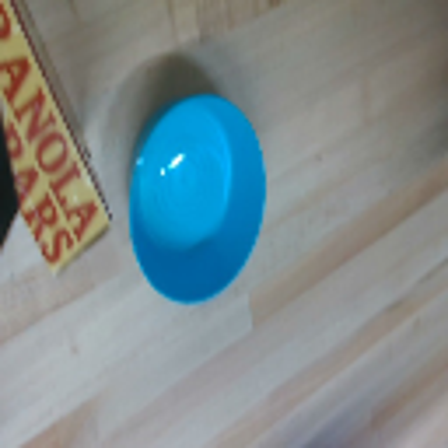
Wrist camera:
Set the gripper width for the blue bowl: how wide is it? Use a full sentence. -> Measured across, the blue bowl comes to 112 millimeters.
